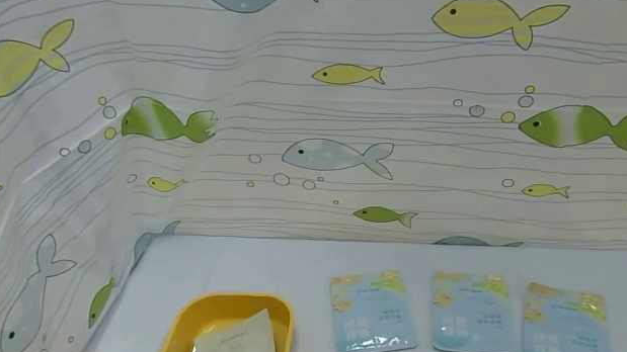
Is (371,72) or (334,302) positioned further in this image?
(334,302)

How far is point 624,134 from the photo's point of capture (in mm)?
608

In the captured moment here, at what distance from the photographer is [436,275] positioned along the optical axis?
0.73m

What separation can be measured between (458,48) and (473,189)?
0.808ft

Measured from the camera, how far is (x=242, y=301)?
662 millimetres

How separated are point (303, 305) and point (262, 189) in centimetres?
21.6

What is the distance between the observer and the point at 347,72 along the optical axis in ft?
2.01

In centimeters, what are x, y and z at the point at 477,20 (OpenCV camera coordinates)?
(19.0, -20.1, 54.5)

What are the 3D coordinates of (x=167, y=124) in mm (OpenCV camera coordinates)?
(-201, -79, 686)

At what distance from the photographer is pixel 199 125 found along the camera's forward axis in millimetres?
669

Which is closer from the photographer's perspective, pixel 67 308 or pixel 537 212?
pixel 67 308

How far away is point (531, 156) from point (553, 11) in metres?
0.22

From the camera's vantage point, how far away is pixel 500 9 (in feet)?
1.75

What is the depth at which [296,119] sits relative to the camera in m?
0.67

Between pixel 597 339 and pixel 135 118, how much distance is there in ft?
2.40

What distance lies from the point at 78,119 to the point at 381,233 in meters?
0.49

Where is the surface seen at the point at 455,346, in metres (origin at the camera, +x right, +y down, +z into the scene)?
(0.197, 0.263, 0.633)

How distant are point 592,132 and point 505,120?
0.392 feet

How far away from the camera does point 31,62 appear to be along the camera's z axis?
55.5 centimetres

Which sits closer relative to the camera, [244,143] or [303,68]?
[303,68]

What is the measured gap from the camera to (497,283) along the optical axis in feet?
2.32
